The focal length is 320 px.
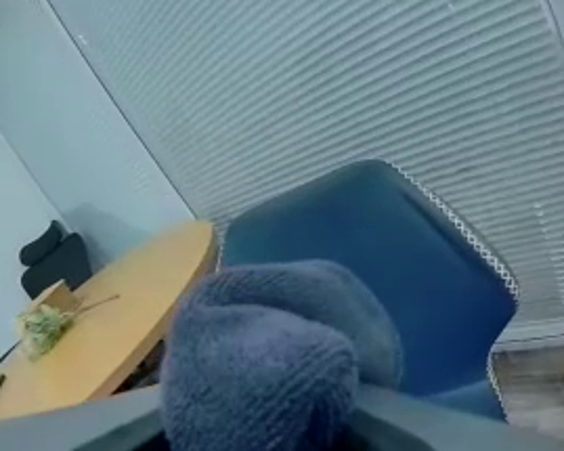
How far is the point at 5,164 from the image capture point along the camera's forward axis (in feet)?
4.894

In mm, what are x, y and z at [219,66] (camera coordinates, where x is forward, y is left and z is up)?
(689, 148, 379)

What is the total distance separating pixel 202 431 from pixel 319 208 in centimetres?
35.7

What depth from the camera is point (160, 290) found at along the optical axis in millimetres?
614

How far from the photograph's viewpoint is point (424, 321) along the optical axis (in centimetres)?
38.4

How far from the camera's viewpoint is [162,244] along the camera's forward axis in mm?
942

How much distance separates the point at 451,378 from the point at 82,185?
1535mm

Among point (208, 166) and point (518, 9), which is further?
point (208, 166)

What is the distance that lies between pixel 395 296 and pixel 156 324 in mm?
374

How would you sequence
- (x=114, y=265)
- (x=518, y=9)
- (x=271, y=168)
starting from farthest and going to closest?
(x=114, y=265)
(x=271, y=168)
(x=518, y=9)

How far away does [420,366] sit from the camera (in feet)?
1.389

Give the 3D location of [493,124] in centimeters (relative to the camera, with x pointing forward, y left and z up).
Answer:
(52.2, -40.3, 18.6)

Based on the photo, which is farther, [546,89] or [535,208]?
[535,208]

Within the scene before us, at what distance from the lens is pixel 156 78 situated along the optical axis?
2.565 ft

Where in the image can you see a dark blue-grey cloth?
[254, 376]

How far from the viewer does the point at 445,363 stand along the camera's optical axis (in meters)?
0.413

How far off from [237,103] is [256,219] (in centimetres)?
40.7

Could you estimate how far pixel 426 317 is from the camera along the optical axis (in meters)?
0.380
